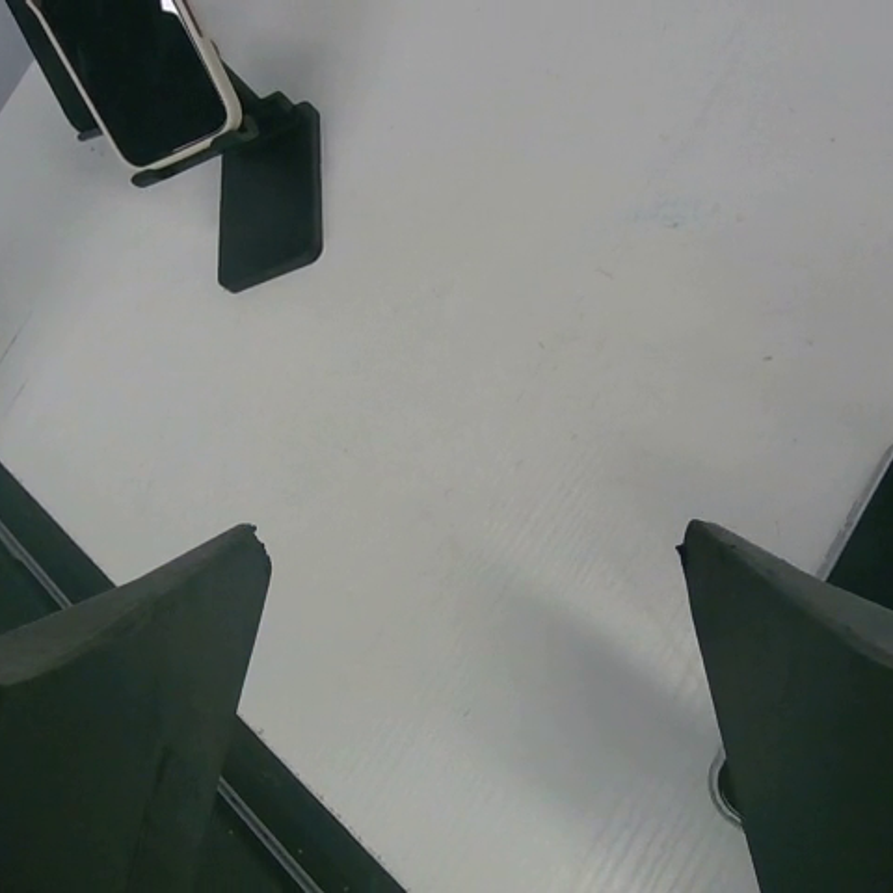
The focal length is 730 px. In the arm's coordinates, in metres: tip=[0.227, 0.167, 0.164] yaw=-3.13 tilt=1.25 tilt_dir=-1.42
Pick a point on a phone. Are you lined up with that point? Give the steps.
Phone: pixel (151, 79)
Where the gripper would land if lowered vertically: (640, 620)
Offset right in the picture ≈ -0.199 m
Offset up in the picture ≈ 0.262 m
Picture right, in the arm's axes = (cos(yaw), sin(yaw)) = (cos(-3.13), sin(-3.13)) = (-1.000, -0.012)
Picture up, in the arm's axes = (-sin(yaw), cos(yaw)) = (0.012, -1.000)
Move = offset right × picture right + offset up × picture up = -0.199 × (-1.000, -0.012) + 0.262 × (0.012, -1.000) = (0.202, -0.260) m
Target = tip + move = (0.227, 0.167) + (0.202, -0.260) = (0.429, -0.093) m
Length of the move = √(0.202² + (-0.260)²) = 0.329 m
Lined up (within 0.02 m)? 0.329 ≥ 0.02, so no
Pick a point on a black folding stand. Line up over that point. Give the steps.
Black folding stand: pixel (270, 185)
Where the gripper would land if lowered vertically: (640, 620)
Offset right in the picture ≈ -0.197 m
Offset up in the picture ≈ 0.264 m
Picture right, in the arm's axes = (cos(yaw), sin(yaw)) = (cos(-3.13), sin(-3.13)) = (-1.000, -0.012)
Picture up, in the arm's axes = (-sin(yaw), cos(yaw)) = (0.012, -1.000)
Move = offset right × picture right + offset up × picture up = -0.197 × (-1.000, -0.012) + 0.264 × (0.012, -1.000) = (0.200, -0.262) m
Target = tip + move = (0.227, 0.167) + (0.200, -0.262) = (0.427, -0.095) m
Length of the move = √(0.200² + (-0.262)²) = 0.330 m
Lined up already (within 0.02 m)? 0.330 ≥ 0.02, so no
